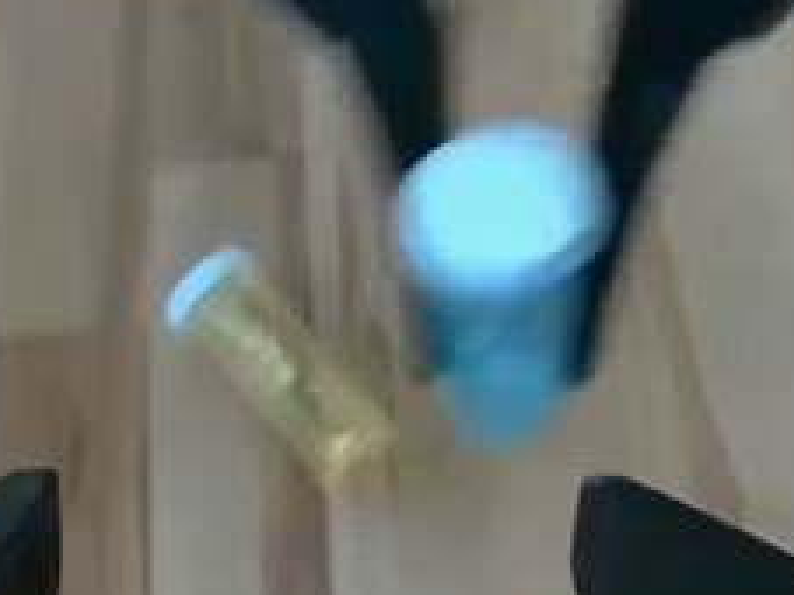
If you stood in front of the camera looking at it, would the yellow bottle @ <225, 309> be on your right?
(1) yes
(2) no
Answer:
(1) yes
Imagine walking toward the camera from a point far beyond both objects along its line of sight. Which would you reach first, the yellow bottle @ <225, 309> or the small blue bottle @ <505, 197>?
(1) the small blue bottle
(2) the yellow bottle
Answer:
(2) the yellow bottle
To move the yellow bottle @ <225, 309> farther from the middle of the picture, which way would it have to go, right or left?
(1) right
(2) left
Answer:
(2) left
If a fog effect that thickens with distance were added to this image, which of the small blue bottle @ <505, 197> or the yellow bottle @ <225, 309> would look more washed out?
(1) the small blue bottle
(2) the yellow bottle
Answer:
(2) the yellow bottle
